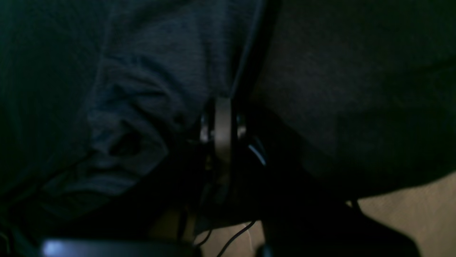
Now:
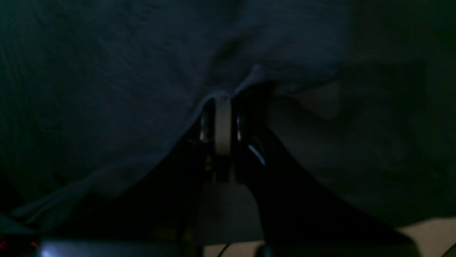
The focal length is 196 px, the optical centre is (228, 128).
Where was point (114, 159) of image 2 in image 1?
[41, 116]
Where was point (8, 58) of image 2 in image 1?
out of view
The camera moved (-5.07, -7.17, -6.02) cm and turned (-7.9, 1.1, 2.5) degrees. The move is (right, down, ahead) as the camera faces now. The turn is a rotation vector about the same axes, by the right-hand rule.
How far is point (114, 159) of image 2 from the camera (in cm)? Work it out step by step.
Same point in image 1: (41, 116)
Lens distortion: small
Without the rotation = (41, 116) rotated by (7.9, -1.1, -2.5) degrees = (30, 97)
Shift in x = 30 − 114 = -84 px
Pixels from centre = 30 − 228 = -198 px
Depth = (focal length × move right − pixels from centre × move ahead) / shift = (196 × (-5.07) − (-198) × (-6.02)) / (-84) = (-993.72 − 1191.96) / (-84) = -2185.68 / (-84) = 26.0 cm
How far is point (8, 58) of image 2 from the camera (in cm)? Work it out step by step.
Same point in image 1: out of view, so can't triangulate
Estimated depth ≈ 25.1 cm
